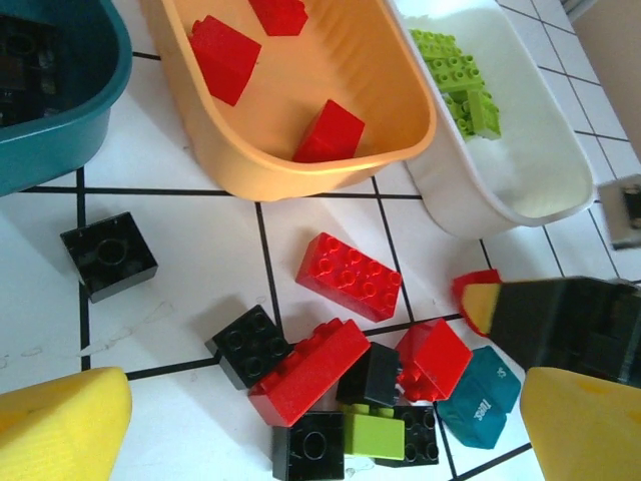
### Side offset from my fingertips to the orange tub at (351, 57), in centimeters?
right by 2.3

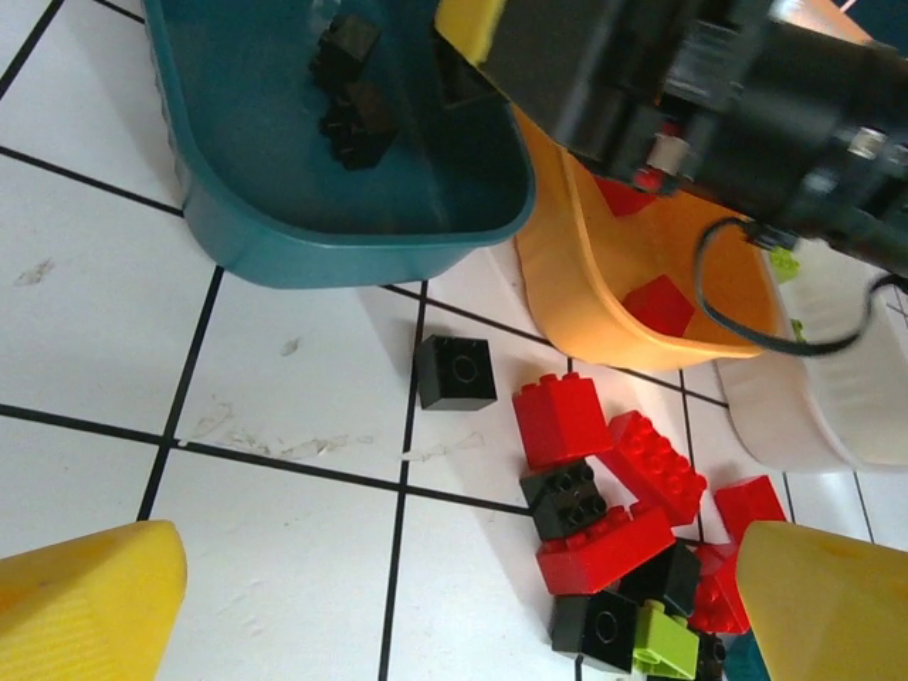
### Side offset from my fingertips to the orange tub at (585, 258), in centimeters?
right by 6.3

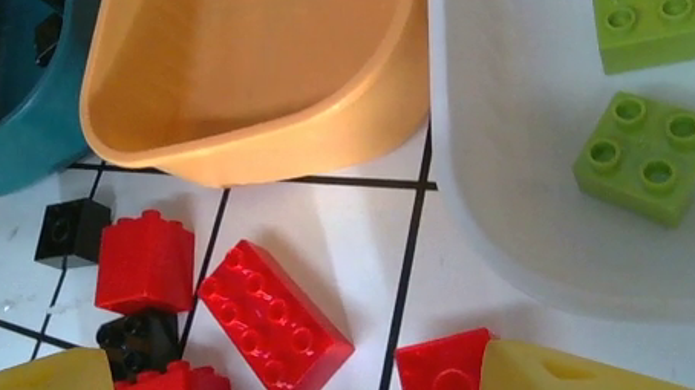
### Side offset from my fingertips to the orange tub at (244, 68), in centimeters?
left by 2.2

